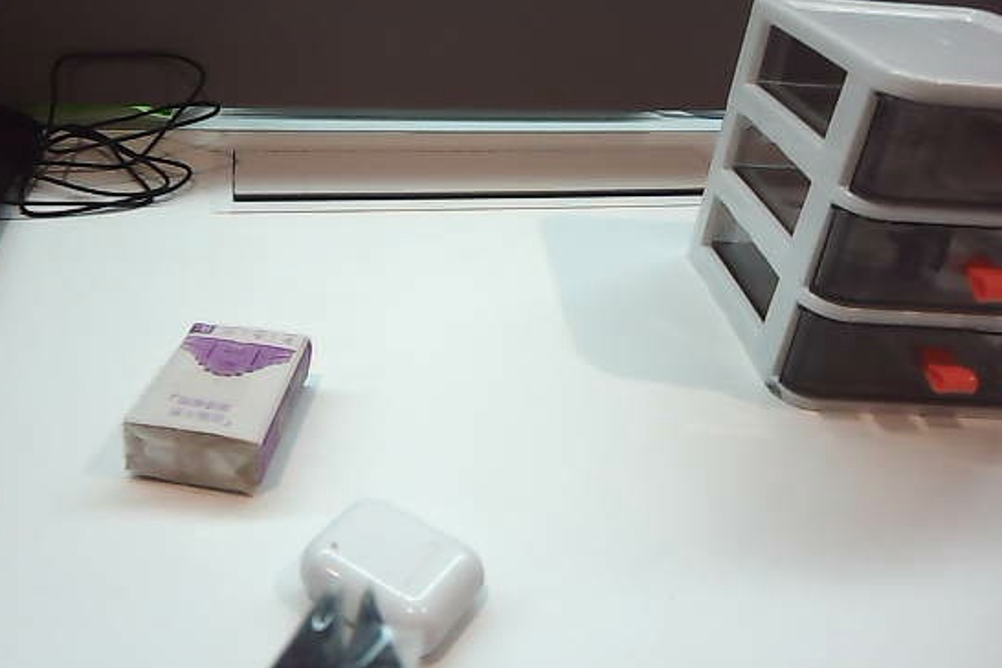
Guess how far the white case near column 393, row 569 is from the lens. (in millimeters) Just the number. 271
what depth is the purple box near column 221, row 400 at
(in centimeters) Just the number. 33.0
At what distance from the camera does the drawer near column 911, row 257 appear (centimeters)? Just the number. 36.4
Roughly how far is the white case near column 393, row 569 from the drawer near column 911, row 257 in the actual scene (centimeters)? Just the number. 26.1
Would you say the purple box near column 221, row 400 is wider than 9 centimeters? no
